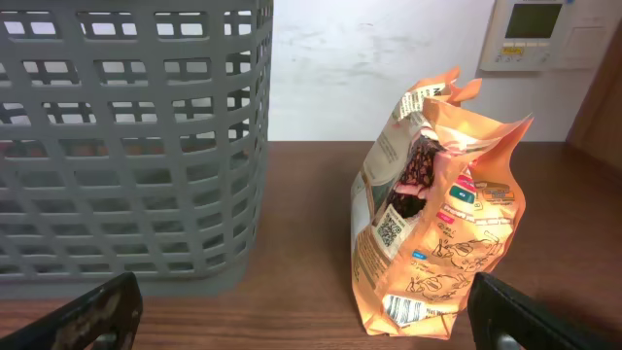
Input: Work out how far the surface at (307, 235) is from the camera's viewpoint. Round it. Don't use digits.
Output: thirty-eight centimetres
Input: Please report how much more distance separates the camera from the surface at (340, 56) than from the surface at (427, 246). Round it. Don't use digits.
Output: thirty-three centimetres
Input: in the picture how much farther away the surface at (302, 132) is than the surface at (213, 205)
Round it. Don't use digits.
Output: thirty-eight centimetres
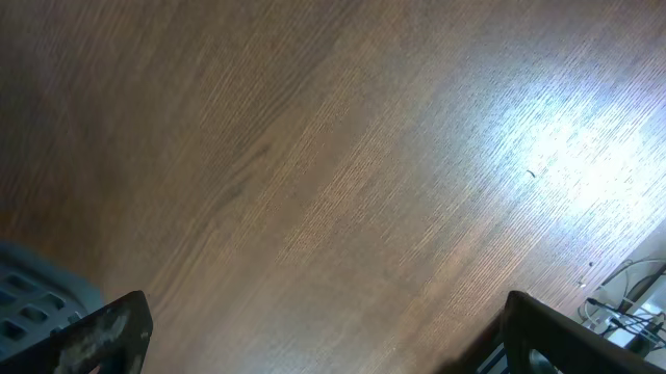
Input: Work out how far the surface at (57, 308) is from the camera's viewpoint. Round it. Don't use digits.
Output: thirty-five centimetres
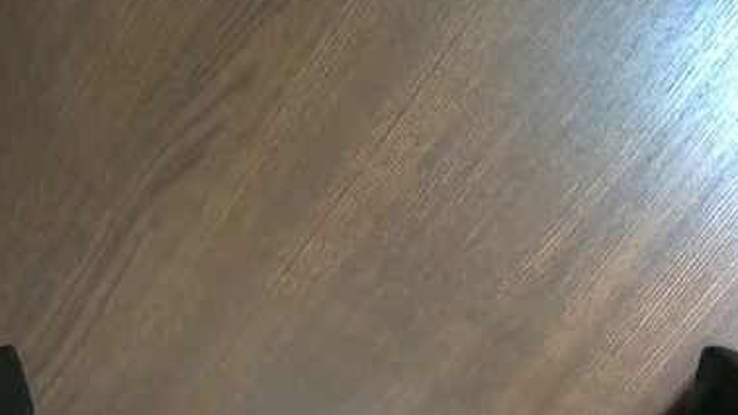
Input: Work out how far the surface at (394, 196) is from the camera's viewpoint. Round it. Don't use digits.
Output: thirty-four centimetres
